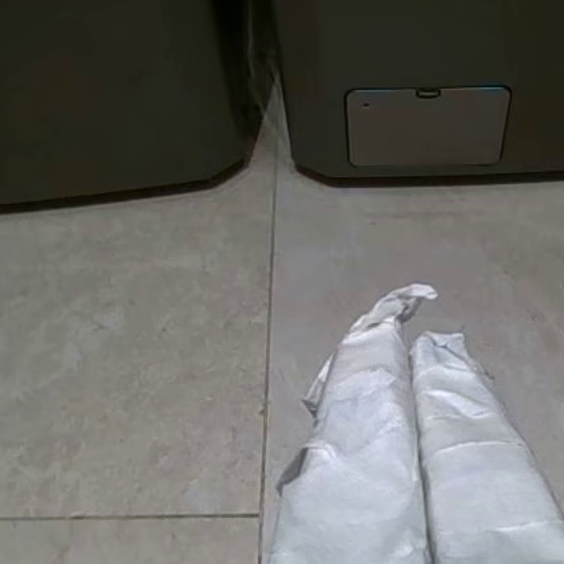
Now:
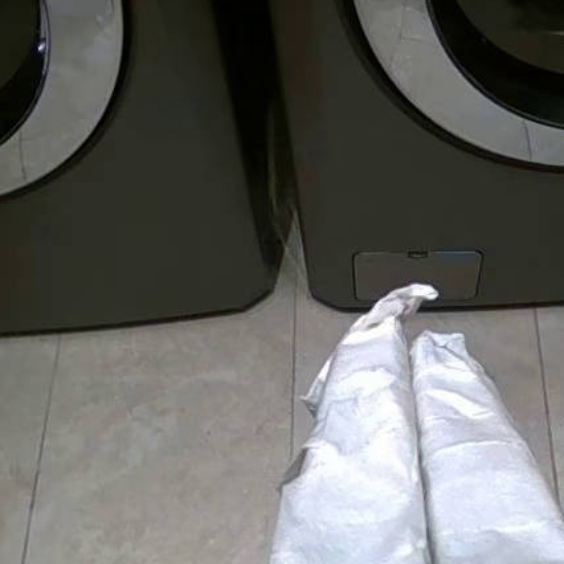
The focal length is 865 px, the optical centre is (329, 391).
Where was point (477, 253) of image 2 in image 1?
[504, 90]
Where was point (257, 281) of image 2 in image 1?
[229, 151]
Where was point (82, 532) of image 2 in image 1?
[0, 451]
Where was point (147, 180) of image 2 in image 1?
out of view
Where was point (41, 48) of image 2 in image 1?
out of view
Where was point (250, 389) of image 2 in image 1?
[218, 278]
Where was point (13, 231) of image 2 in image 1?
out of view
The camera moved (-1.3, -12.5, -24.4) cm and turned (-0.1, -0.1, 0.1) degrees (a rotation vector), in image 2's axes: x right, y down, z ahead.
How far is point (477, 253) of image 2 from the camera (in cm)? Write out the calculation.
In image 1: (504, 90)
Lens distortion: small
With the camera's turn undone = (504, 90) rotated by (0.1, 0.1, -0.1) degrees = (505, 88)
Parallax in y = 88 − 253 = -165 px
Pixels from centre = 88 − 391 = -303 px
Depth = (focal length × move down − pixels from centre × move ahead) ÷ parallax = (865 × (-12.5) − (-303) × (-24.4)) ÷ (-165) = (-10812.5 − 7393.2) ÷ (-165) = -18205.7 ÷ (-165) = 110.3 cm
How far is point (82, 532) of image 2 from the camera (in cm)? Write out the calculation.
In image 1: (0, 451)
Lens distortion: small
With the camera's turn undone = (0, 451) rotated by (0.1, 0.1, -0.1) degrees = (2, 450)
Parallax in y = 450 − 532 = -82 px
Pixels from centre = 450 − 391 = 59 px
Depth = (focal length × move down − pixels from centre × move ahead) ÷ parallax = (865 × (-12.5) − 59 × (-24.4)) ÷ (-82) = (-10812.5 − (-1439.6)) ÷ (-82) = -9372.9 ÷ (-82) = 114.3 cm
